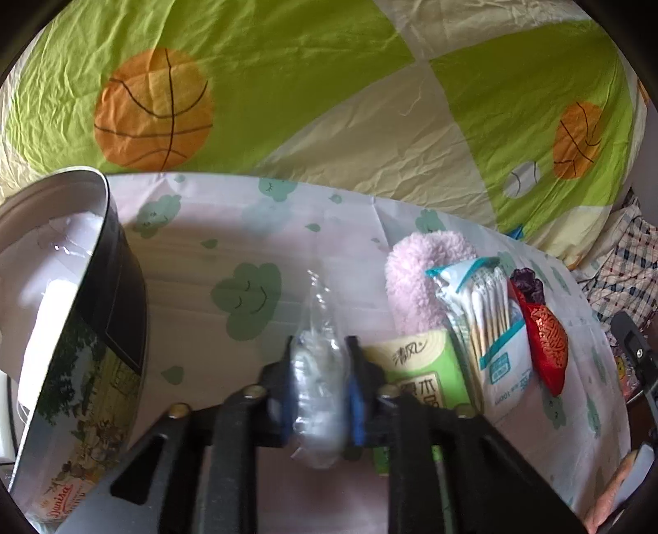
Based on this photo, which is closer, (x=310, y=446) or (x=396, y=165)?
(x=310, y=446)

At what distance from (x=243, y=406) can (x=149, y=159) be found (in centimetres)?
27.9

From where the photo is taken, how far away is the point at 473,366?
0.11 meters

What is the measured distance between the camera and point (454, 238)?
14.5cm

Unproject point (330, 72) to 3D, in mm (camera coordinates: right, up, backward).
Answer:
(8, 183, -164)

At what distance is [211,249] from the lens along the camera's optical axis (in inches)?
7.04

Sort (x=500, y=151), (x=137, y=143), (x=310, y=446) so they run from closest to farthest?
(x=310, y=446), (x=137, y=143), (x=500, y=151)

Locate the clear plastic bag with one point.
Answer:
[317,394]

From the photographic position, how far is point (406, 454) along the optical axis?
0.167 ft

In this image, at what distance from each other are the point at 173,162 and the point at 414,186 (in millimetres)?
287

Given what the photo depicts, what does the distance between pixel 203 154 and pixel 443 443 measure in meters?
0.30

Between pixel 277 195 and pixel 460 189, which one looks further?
pixel 460 189

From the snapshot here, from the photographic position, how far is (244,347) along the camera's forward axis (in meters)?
0.13

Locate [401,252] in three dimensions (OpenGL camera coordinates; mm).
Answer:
(47, 17, -142)

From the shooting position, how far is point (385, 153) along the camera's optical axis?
9.80 inches

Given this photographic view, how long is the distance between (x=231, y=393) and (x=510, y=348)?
0.16 metres

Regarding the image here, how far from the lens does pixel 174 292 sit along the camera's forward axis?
5.77 inches

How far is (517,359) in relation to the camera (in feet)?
0.37
